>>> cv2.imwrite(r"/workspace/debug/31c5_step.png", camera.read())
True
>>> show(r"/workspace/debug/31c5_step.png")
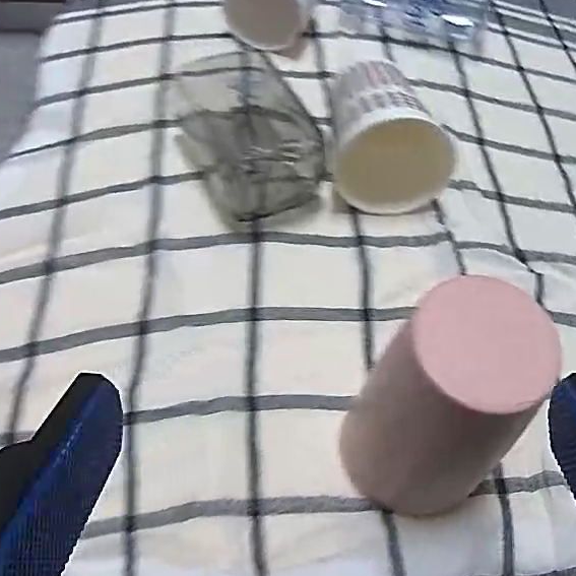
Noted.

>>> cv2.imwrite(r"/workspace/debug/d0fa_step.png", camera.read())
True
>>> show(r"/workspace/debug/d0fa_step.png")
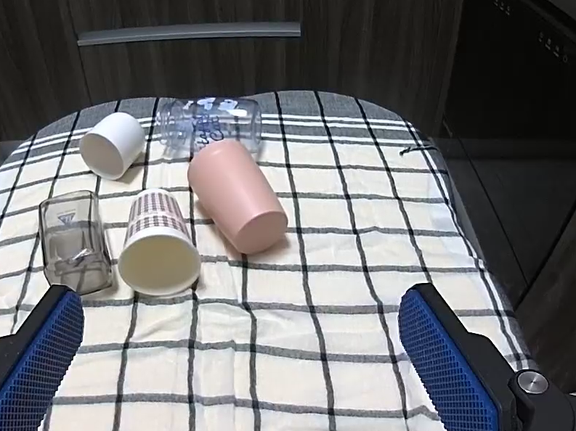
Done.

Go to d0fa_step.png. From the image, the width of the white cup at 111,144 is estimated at 8.5 cm.
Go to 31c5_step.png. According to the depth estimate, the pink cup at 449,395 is 19.9 cm from the camera.
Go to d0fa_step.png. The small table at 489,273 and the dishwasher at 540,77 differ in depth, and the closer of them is the small table.
